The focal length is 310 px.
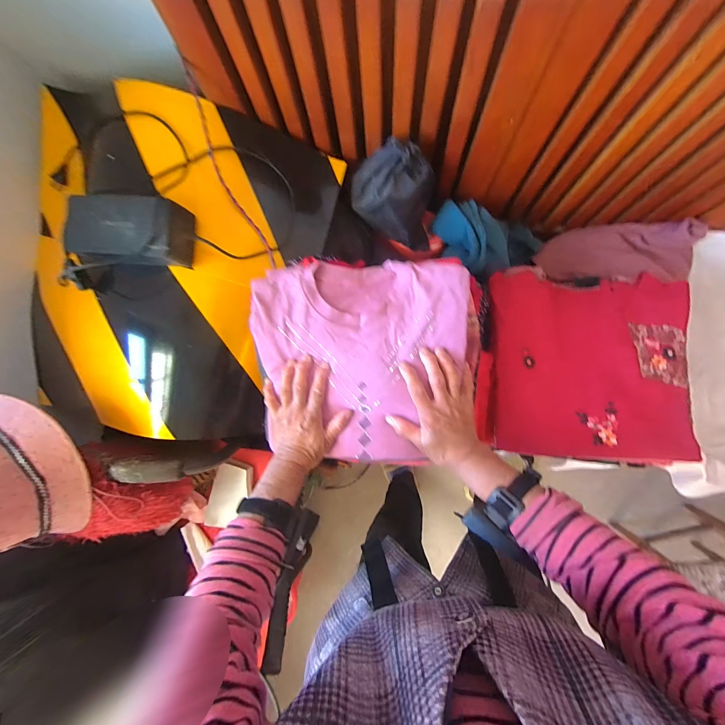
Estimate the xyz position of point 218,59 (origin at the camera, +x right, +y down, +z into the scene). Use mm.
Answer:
(-200, -420, 427)

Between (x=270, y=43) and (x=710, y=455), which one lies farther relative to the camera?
(x=710, y=455)

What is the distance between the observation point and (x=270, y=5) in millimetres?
363

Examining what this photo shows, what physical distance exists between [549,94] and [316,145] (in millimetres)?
357

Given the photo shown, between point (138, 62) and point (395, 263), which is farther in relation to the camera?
point (138, 62)

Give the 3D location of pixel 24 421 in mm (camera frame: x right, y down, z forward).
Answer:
(-468, 81, 426)

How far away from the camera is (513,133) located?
0.469 m

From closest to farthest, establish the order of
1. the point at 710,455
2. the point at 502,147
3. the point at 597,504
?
the point at 502,147, the point at 710,455, the point at 597,504

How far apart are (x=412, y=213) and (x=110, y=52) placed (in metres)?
0.691

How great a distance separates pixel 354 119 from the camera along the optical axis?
0.490m

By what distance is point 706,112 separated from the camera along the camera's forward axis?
1.394 feet

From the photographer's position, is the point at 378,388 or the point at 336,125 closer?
the point at 378,388

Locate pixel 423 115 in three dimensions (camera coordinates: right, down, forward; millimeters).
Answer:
(93, -375, 468)

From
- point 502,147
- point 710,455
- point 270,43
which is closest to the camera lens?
point 270,43

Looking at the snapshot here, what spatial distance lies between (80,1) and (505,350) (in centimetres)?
96.9

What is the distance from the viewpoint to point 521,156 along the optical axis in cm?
51.4

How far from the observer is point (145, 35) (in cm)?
63.5

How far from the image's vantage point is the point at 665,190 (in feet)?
1.835

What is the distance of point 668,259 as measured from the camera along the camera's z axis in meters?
0.632

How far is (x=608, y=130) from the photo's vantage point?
1.526 feet

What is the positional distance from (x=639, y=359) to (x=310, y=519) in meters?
0.581

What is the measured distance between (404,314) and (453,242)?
0.828ft

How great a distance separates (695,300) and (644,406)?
0.368 meters
